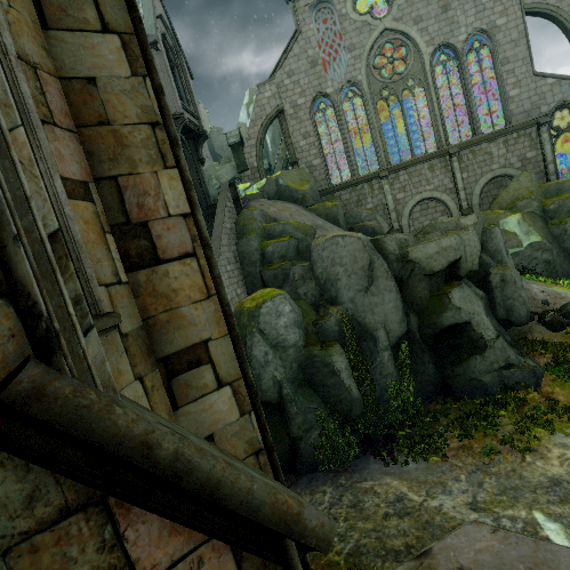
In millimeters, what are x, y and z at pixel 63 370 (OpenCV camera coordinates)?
(-896, 347, 1392)

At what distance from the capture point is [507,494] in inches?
409

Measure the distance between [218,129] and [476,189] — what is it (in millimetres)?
47908

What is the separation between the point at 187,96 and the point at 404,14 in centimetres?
1649

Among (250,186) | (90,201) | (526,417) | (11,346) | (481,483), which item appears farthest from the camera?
(250,186)

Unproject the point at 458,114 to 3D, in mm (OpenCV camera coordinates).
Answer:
(17094, -16780, 39104)

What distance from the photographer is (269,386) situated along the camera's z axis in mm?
13094

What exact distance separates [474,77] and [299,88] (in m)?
15.3

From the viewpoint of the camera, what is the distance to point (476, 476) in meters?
11.4

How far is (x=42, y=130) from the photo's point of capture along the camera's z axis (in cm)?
277

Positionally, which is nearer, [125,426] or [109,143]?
[125,426]

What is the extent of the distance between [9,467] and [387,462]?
44.3ft

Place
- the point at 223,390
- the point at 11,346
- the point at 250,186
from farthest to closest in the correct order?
the point at 250,186, the point at 223,390, the point at 11,346

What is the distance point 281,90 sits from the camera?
97.5 ft

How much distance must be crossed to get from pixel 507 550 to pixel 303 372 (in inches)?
477

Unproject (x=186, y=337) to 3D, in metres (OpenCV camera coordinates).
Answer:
(-1.02, 0.55, 3.67)

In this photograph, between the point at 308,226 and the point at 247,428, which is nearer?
the point at 247,428

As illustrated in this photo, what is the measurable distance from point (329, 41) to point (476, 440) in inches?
1122

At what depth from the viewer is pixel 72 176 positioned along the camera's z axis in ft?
10.0

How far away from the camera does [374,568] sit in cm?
848

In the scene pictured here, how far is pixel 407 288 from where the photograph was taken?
16.1 meters

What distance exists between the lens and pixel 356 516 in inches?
417

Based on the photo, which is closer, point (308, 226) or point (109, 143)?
point (109, 143)
